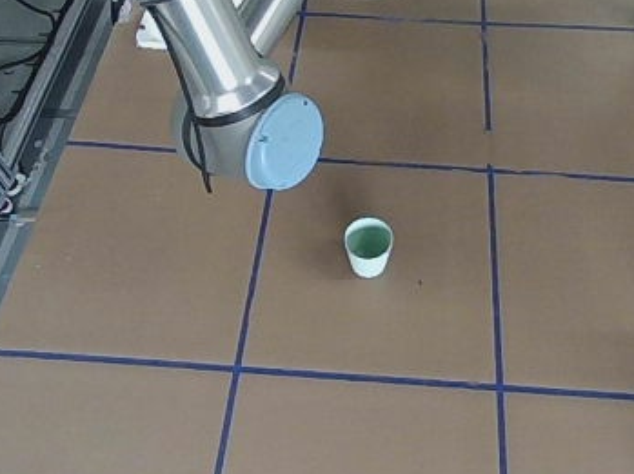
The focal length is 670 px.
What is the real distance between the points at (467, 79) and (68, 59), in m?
1.760
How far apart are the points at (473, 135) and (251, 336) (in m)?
0.561
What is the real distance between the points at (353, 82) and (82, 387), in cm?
74.1
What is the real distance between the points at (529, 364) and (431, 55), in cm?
67.0
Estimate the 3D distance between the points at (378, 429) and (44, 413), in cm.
49.1
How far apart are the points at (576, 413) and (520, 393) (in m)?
0.084
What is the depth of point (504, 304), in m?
1.086
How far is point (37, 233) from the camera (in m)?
1.153
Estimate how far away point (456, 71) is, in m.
1.379
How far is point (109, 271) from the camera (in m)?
1.119
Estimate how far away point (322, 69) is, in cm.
138.0
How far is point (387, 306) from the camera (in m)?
1.084
